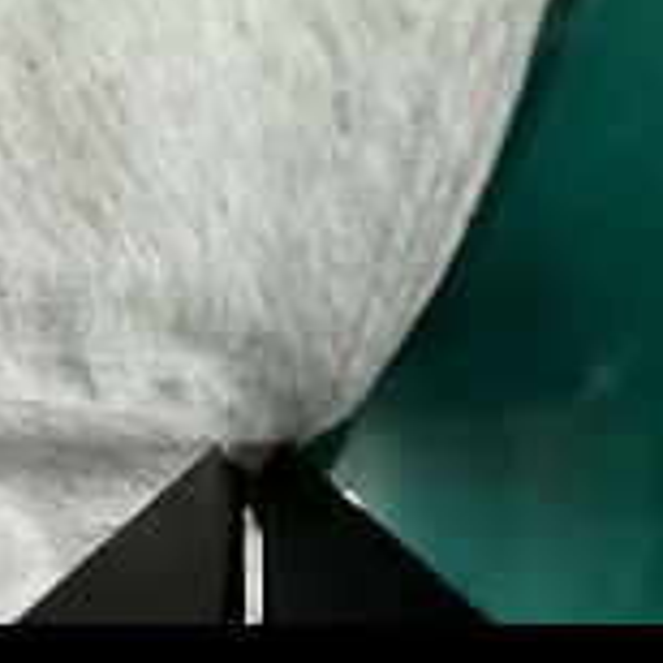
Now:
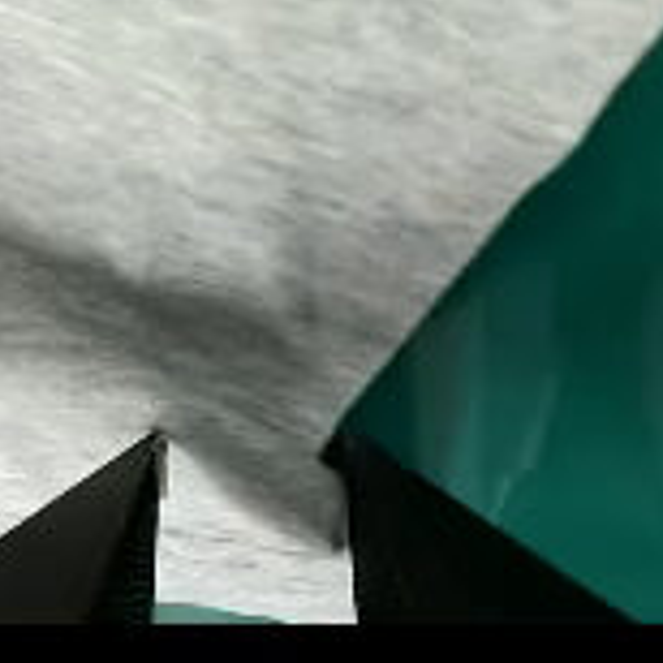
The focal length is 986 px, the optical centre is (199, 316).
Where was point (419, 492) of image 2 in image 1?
on the gripper
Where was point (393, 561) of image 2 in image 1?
on the gripper
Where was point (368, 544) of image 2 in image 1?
on the gripper
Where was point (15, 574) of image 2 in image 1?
on the gripper
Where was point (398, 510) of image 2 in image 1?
on the gripper
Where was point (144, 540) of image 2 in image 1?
on the gripper
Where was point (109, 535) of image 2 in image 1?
on the gripper
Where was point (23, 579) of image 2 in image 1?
on the gripper
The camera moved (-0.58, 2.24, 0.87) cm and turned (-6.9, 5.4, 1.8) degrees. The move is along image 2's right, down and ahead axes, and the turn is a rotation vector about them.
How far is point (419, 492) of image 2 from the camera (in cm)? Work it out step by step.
In image 1: it moves with the camera, so can't triangulate
Estimated depth ~ 13.7 cm
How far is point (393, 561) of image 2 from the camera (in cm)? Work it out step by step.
In image 1: it moves with the camera, so can't triangulate
Estimated depth ~ 12.6 cm
